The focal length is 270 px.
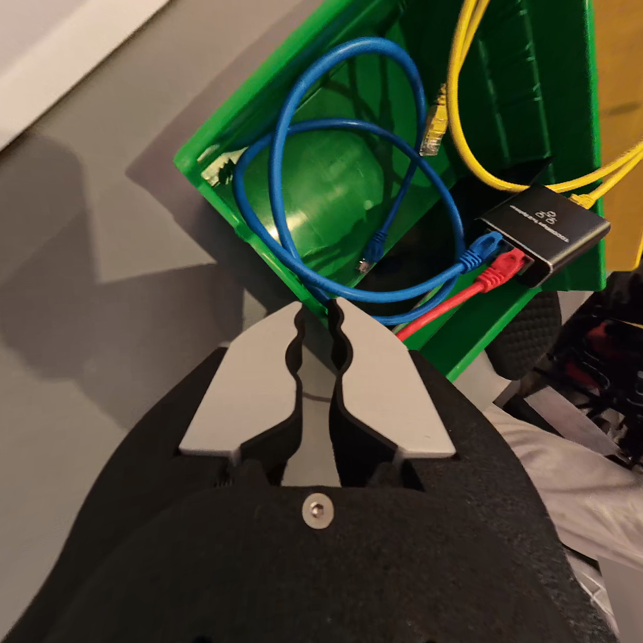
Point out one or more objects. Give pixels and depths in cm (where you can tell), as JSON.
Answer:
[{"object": "yellow cord", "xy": [453, 115]}, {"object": "green plastic bin", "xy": [276, 263], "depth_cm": 12.8}, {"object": "small black metal switch", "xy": [543, 231], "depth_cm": 15.6}]

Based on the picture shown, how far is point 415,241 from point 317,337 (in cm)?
12.7

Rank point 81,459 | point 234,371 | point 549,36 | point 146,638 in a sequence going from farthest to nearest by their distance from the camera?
point 81,459 → point 549,36 → point 234,371 → point 146,638

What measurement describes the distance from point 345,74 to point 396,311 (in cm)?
17.3

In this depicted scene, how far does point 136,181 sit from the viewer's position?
0.17 metres

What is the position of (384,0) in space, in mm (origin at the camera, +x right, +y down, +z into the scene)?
(32, -161, 136)

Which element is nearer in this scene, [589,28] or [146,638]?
[146,638]

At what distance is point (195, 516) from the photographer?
1.90 inches

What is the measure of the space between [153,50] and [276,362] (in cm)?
19.4

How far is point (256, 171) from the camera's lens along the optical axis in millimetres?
190

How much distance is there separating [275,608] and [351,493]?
2.0 centimetres

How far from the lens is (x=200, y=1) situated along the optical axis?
0.15 meters

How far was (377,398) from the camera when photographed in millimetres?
77

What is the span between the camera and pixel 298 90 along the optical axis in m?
0.11

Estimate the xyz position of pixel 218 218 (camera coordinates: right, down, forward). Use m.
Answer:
(-0.073, -0.073, 0.192)

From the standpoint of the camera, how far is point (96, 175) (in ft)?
0.52

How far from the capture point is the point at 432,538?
0.05m

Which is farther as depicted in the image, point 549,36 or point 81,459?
point 81,459
